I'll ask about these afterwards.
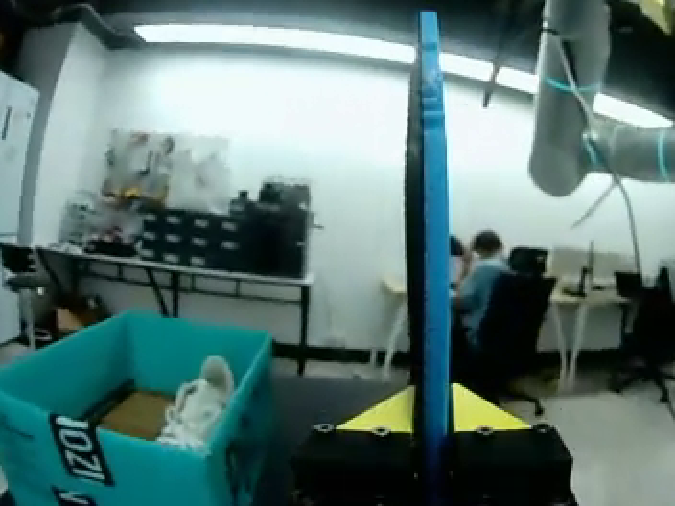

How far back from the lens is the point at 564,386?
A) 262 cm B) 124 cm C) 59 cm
A
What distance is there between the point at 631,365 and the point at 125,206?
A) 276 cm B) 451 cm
B
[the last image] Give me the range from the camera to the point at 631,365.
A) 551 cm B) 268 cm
B
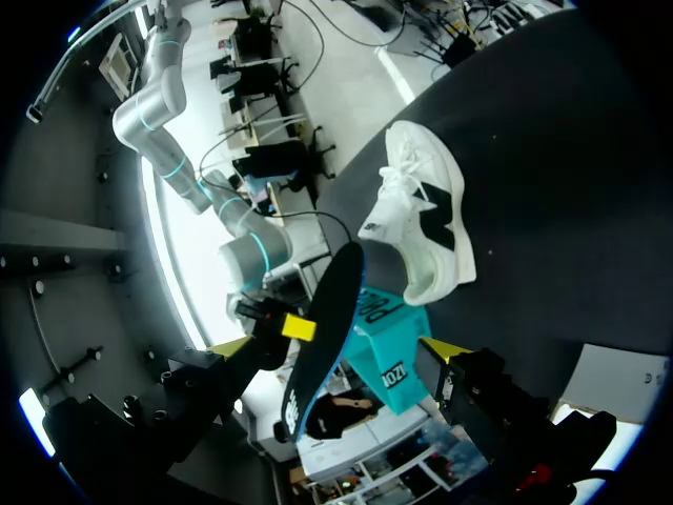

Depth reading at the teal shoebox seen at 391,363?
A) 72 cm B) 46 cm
B
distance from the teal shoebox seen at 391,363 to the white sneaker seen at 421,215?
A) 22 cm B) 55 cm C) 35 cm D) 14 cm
C
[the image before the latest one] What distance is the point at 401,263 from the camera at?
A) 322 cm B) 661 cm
A
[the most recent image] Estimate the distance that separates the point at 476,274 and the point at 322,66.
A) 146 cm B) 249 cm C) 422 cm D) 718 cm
B
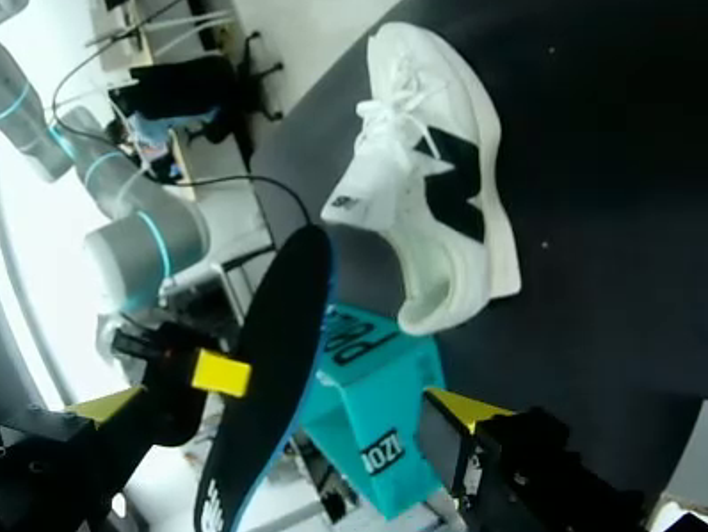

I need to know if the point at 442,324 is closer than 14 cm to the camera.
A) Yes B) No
B
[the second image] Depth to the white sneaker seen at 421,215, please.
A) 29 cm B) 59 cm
A
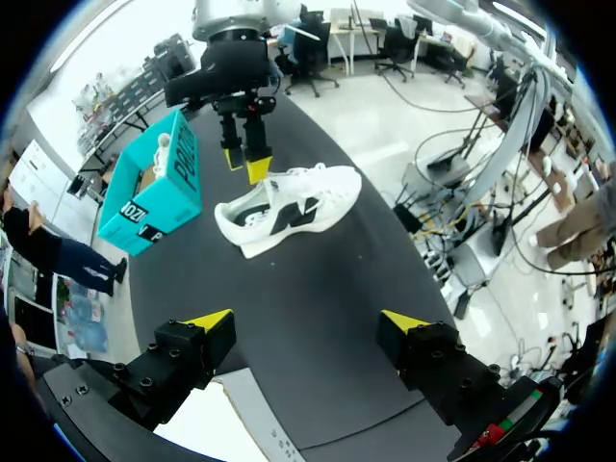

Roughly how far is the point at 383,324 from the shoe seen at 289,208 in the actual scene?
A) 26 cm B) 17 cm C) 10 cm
A
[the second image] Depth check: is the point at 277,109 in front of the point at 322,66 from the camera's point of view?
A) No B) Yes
A
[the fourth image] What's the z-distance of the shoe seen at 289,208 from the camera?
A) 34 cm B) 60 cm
A
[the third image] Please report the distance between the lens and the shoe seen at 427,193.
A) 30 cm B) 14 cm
A
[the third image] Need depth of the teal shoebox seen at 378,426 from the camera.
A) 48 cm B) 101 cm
A
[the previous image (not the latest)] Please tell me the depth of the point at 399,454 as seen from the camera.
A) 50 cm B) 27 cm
A
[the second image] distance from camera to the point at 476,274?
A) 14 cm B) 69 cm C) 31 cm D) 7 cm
C
